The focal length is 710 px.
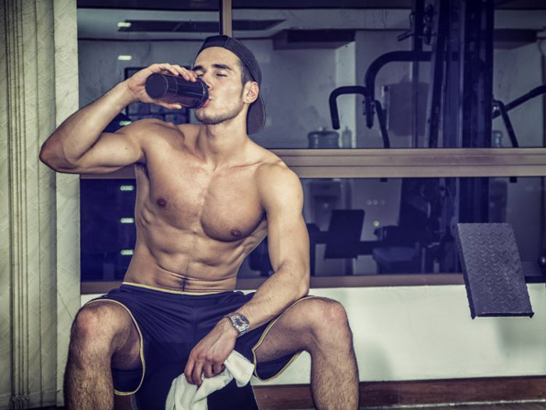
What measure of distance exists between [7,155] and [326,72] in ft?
8.56

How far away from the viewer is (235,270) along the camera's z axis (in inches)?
89.7

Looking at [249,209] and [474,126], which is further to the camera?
[474,126]

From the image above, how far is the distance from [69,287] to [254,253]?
96 centimetres

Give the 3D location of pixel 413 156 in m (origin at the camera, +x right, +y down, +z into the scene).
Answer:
(0.54, -0.19, 2.72)

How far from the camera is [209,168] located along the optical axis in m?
2.20

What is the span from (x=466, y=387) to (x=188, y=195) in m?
1.40

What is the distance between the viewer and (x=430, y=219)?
10.5ft

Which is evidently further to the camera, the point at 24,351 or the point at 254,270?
the point at 254,270

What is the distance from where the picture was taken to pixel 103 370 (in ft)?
5.93

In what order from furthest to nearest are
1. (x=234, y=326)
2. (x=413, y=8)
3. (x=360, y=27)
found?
(x=360, y=27), (x=413, y=8), (x=234, y=326)

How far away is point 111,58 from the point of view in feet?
10.5

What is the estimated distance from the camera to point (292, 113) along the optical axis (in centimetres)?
479

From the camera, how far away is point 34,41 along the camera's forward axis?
251 centimetres

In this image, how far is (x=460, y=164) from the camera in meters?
2.73

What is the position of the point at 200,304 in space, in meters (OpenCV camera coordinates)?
(-0.22, 0.30, 2.13)

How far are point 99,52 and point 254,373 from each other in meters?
1.70

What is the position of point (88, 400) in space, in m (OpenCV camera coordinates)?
(-0.47, 0.49, 1.80)

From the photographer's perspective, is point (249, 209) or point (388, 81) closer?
point (249, 209)

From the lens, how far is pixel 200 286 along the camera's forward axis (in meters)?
2.19

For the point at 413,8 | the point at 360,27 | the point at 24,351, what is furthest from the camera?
the point at 360,27

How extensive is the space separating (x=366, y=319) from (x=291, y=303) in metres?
0.80

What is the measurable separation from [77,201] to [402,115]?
277cm
